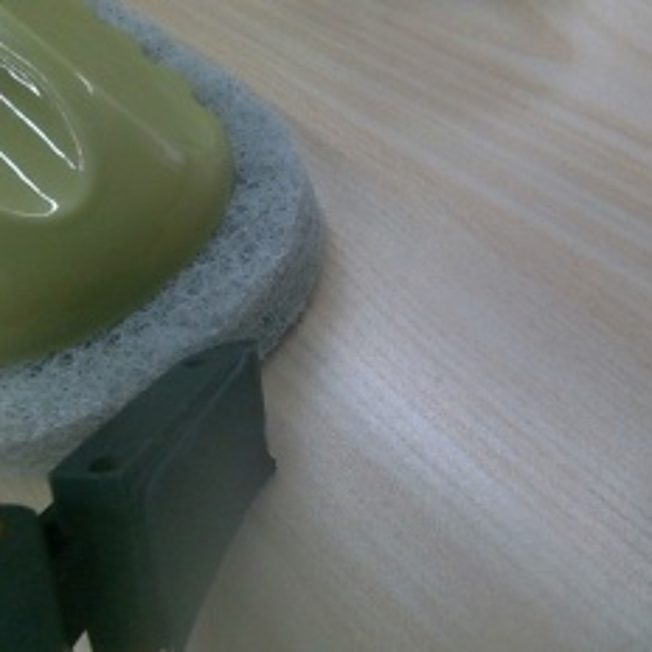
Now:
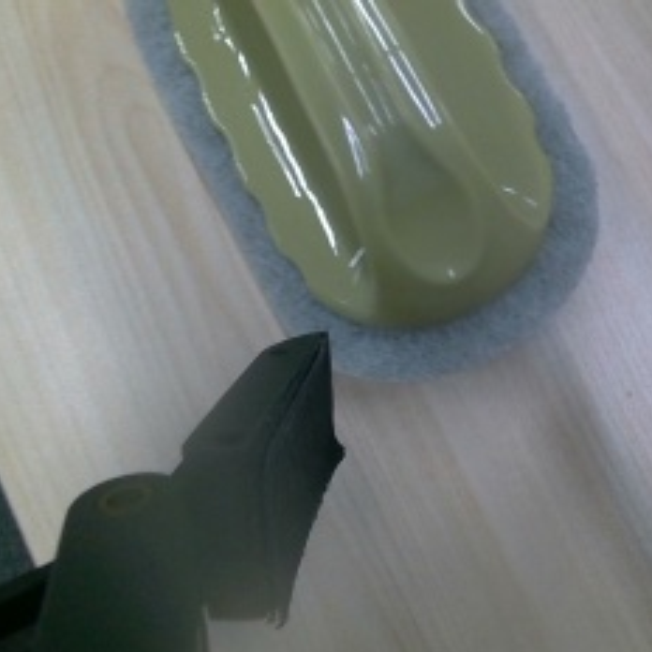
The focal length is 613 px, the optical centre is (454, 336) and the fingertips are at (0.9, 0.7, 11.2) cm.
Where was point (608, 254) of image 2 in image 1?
[355, 237]
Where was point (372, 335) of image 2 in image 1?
out of view
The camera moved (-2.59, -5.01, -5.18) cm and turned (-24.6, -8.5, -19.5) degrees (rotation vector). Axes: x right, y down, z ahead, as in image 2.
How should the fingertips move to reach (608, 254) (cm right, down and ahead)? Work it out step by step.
In image 1: (355, 237)
Lens distortion: small
Without the rotation = (355, 237) rotated by (24.6, 8.5, 19.5) degrees = (533, -85)
Shift in y = -85 − 254 = -339 px
Pixels from centre = -85 − 336 = -421 px
Depth = (focal length × move down − pixels from centre × move ahead) ÷ shift = (613 × (-5.01) − (-421) × (-5.18)) ÷ (-339) = (-3071.13 − 2180.78) ÷ (-339) = -5251.91 ÷ (-339) = 15.5 cm
Right of the camera = (x − centre x) × depth ÷ focal length = (608 − 454) × 15.5 ÷ 613 = 3.9 cm
Down from the camera = (y − centre y) × depth ÷ focal length = (254 − 336) × 15.5 ÷ 613 = -2.1 cm
From the fingertips = (right, down, depth) − fingertips = (3.9, -2.1, 15.5) − (0.9, 0.7, 11.2) = (3.0, -2.8, 4.3) cm
Is that point where the fingertips would close? no
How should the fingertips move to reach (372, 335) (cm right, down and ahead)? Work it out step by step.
In image 1: out of view, so can't triangulate
Depth ≈ 14.2 cm
Right of the camera = (x − centre x) × depth ÷ focal length = (372 − 454) × 14.2 ÷ 613 = -1.9 cm
Down from the camera = (y − centre y) × depth ÷ focal length = (335 − 336) × 14.2 ÷ 613 = 0.0 cm
From the fingertips = (right, down, depth) − fingertips = (-1.9, 0.0, 14.2) − (0.9, 0.7, 11.2) = (-2.8, -0.7, 3.0) cm
Is that point where the fingertips would close? no
